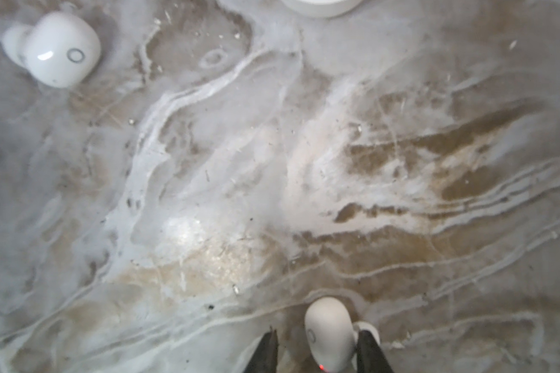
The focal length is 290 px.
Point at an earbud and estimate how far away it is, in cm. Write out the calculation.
Location: (56, 48)
Opposite edges: (31, 73), (75, 16)
Size in pixels = sqrt((75 - 31)^2 + (73 - 16)^2) = 72 px
Physical size ≈ 2.0 cm
Distance = focal length * physical size / size in pixels = 290 * 2.0 / 72 = 8.1 cm
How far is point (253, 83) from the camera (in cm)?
9.7
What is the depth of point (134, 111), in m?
0.10
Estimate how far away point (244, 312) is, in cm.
10.4
